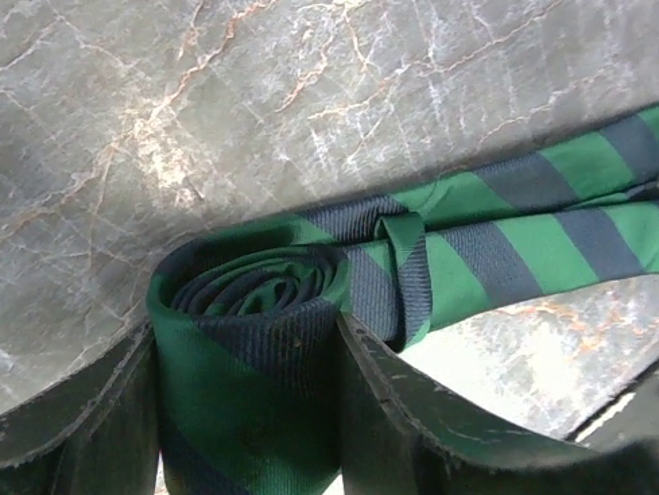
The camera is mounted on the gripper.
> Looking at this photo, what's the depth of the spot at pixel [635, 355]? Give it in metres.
About 0.311m from the camera.
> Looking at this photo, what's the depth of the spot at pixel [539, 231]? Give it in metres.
About 0.230m from the camera.
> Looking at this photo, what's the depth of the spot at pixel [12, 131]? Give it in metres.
About 0.134m from the camera.
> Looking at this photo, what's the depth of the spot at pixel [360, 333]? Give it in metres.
About 0.128m from the camera.
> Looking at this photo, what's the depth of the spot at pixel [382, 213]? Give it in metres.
About 0.195m from the camera.
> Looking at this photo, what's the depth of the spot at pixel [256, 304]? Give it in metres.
About 0.142m from the camera.
